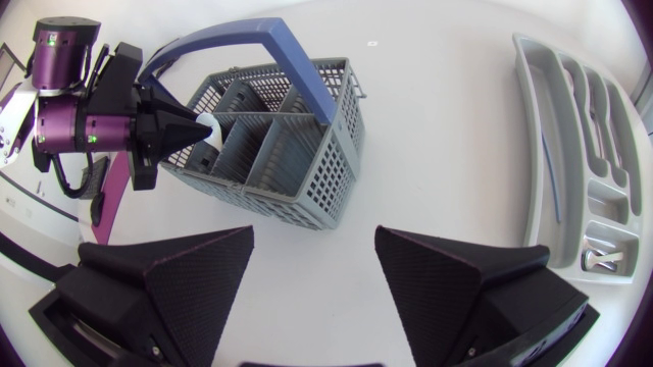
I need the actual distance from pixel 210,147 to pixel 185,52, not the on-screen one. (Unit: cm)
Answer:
13.9 cm.
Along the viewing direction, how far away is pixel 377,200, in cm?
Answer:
26.0 cm.
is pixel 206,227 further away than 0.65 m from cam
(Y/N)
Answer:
N.
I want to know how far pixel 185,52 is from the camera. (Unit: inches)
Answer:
5.4 in.
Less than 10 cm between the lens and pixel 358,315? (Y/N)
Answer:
N.
